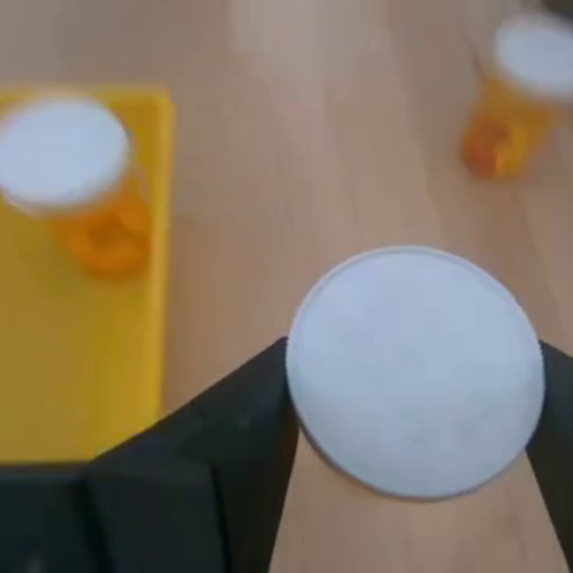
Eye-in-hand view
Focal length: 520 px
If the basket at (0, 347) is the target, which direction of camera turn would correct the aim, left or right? left
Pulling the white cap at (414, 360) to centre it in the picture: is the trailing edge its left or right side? right
